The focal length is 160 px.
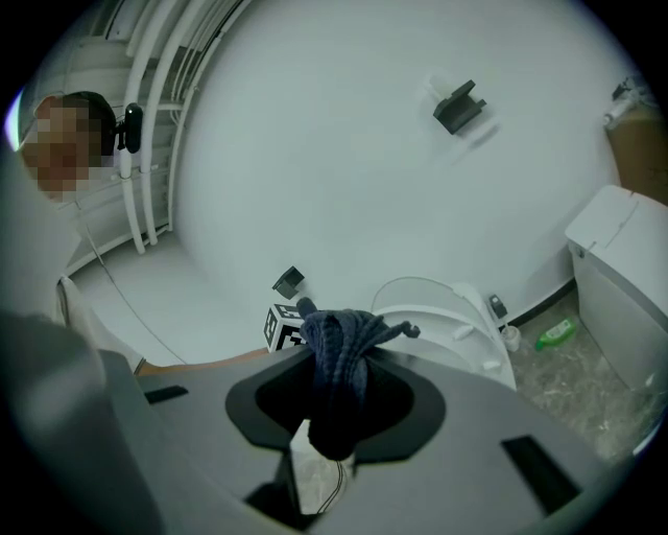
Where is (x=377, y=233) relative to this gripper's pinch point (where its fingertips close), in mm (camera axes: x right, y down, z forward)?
(183, -204, 546)

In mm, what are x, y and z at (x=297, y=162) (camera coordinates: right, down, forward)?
(-173, -481, 623)

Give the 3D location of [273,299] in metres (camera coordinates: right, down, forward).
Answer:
(-0.474, 0.233, 1.140)

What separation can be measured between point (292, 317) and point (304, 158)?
2.240 ft

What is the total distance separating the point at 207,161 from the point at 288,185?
2.543 feet

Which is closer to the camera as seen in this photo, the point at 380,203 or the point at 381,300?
the point at 381,300

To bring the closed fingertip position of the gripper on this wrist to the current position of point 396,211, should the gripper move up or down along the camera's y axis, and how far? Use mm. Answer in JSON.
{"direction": "up", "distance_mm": 280}

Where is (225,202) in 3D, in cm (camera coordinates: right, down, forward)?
(-74.6, -45.0, 89.1)

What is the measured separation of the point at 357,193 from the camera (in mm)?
606

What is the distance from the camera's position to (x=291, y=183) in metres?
0.68

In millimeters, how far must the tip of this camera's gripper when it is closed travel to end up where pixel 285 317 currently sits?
121

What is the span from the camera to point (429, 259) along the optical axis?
0.62 meters

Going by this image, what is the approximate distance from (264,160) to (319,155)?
12.52 inches

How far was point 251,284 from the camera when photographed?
117.2 cm

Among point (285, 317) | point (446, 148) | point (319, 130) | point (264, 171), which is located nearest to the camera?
point (285, 317)

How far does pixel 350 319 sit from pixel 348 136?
2.246ft

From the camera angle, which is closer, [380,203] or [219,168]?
[380,203]

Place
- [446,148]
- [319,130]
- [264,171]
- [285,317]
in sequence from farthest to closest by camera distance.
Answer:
1. [264,171]
2. [319,130]
3. [446,148]
4. [285,317]

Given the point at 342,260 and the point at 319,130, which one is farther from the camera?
the point at 342,260

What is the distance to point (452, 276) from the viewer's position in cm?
60.5

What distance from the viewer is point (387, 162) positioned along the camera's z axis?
0.51 metres

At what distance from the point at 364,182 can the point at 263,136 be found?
0.57 metres

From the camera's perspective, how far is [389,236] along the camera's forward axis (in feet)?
2.10

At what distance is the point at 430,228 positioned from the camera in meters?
0.56

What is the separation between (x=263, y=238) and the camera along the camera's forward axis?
90.2 cm

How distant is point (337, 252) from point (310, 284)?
11.63 inches

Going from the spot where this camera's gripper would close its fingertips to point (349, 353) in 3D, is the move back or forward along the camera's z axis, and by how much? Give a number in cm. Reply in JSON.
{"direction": "back", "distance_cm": 2.4}
